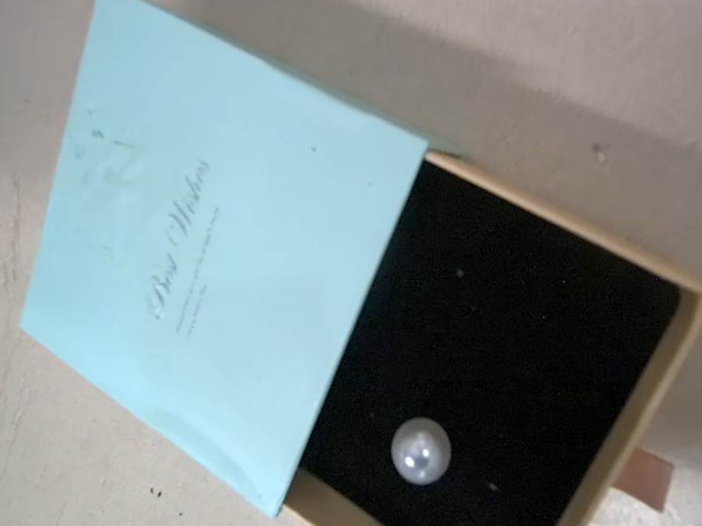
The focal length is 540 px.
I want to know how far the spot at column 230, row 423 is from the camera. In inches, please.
5.3 inches.
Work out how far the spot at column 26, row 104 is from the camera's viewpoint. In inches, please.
8.0 inches or so.
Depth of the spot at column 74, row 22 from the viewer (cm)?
The depth is 19.2 centimetres.
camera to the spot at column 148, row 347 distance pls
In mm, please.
Estimated at 142 millimetres.
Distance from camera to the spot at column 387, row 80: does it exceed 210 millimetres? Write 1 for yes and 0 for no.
0
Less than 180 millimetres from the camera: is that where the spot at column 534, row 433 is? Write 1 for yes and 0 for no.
1
